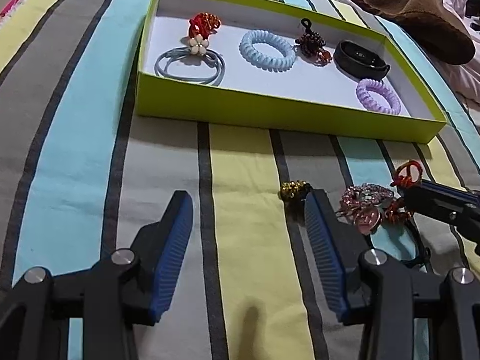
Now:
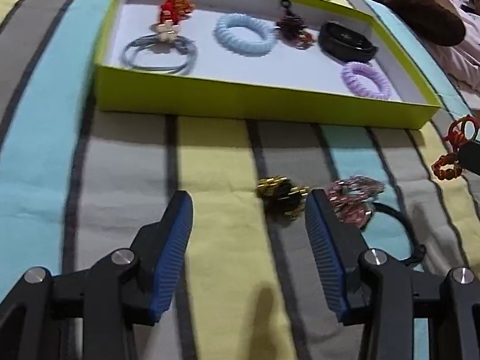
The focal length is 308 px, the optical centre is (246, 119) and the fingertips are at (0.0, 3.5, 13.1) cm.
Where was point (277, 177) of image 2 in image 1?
[298, 181]
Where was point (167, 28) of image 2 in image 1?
[198, 42]
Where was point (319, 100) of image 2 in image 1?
[335, 113]
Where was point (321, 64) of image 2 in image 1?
[338, 80]
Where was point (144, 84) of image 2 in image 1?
[178, 92]
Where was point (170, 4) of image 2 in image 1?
[200, 19]
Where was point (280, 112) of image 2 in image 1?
[300, 123]
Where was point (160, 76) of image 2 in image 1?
[192, 86]
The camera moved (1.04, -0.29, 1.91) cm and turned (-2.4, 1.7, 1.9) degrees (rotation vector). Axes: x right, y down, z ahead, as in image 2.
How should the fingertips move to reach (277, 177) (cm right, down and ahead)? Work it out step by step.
Match in image 1: (298, 181)
Lens distortion: small
Without the rotation = (298, 181) rotated by (2.4, -1.7, -1.9) degrees = (290, 166)
Disparity in x = 290 - 277 = 13 px
Pixels from centre = 290 - 246 = 44 px
Depth = (focal length * move right - pixels from centre * move ahead) / disparity = (308 * 1.04 - 44 * 1.91) / 13 = (320.32 - 84.04) / 13 = 236.28 / 13 = 18.2 cm
Right of the camera = (x - centre x) * depth / focal length = (277 - 246) * 18.2 / 308 = 1.8 cm
Down from the camera = (y - centre y) * depth / focal length = (177 - 119) * 18.2 / 308 = 3.4 cm
From the fingertips = (right, down, depth) - fingertips = (1.8, 3.4, 18.2) - (0.0, 3.5, 13.1) = (1.8, -0.1, 5.1) cm
Would closing now pinch that exact spot? no
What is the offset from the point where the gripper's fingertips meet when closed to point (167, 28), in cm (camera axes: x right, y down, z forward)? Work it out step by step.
Match in image 1: (198, 42)
Lens distortion: too large to triangulate
Depth: about 21.5 cm
Right of the camera: about -5.9 cm
Down from the camera: about -6.7 cm
From the fingertips = (right, down, depth) - fingertips = (-5.9, -6.7, 21.5) - (0.0, 3.5, 13.1) = (-5.9, -10.2, 8.4) cm
Would closing now pinch that exact spot? no
